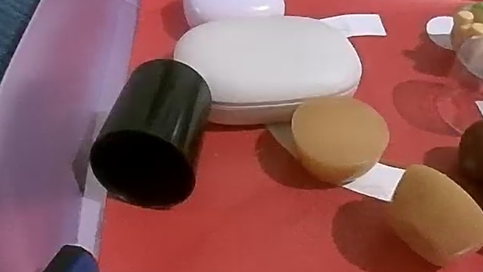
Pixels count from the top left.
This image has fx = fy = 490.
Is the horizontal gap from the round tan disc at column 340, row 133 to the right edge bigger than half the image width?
no
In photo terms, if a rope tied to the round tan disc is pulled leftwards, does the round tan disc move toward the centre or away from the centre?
toward the centre
